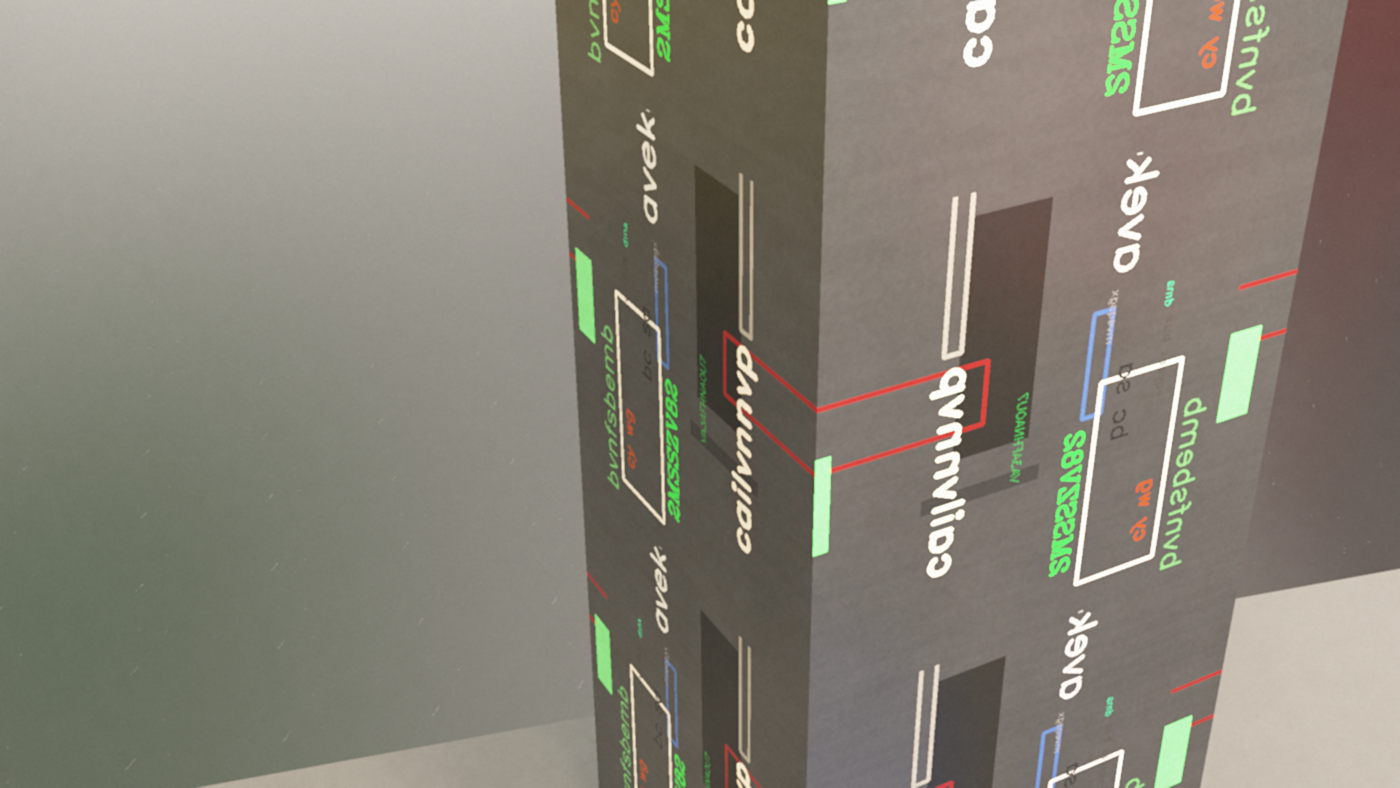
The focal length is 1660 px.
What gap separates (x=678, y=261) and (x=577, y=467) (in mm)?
1908

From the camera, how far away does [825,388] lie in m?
0.185

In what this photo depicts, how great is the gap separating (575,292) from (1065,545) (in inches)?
3.15

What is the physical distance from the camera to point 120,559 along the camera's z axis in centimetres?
194.5

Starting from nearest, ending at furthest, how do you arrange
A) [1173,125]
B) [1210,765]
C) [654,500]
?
[1173,125]
[654,500]
[1210,765]

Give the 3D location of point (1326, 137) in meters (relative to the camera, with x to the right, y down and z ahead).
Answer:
(1.160, -0.475, 3.066)

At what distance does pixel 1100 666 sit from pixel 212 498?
1.941 meters

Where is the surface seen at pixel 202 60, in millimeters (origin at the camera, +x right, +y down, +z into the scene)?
(-1058, -709, 3520)

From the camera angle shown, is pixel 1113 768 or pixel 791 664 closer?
pixel 791 664

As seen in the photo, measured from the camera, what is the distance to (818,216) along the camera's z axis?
0.575 ft

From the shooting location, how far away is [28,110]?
326.6 centimetres

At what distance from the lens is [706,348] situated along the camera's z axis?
0.685 feet

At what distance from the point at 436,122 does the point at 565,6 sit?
3038 mm

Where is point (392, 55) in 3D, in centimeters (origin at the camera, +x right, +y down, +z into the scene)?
(-65.6, -72.3, 353.5)

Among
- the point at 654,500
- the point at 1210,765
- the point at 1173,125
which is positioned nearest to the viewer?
the point at 1173,125

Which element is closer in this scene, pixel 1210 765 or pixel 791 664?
pixel 791 664

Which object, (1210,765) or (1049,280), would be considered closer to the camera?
(1049,280)

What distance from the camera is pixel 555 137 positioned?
3108 mm

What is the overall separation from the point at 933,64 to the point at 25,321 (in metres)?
2.527

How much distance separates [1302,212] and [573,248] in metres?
0.100

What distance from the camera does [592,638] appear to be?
27.8cm

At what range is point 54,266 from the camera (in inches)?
104.05

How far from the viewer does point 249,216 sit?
2806 millimetres
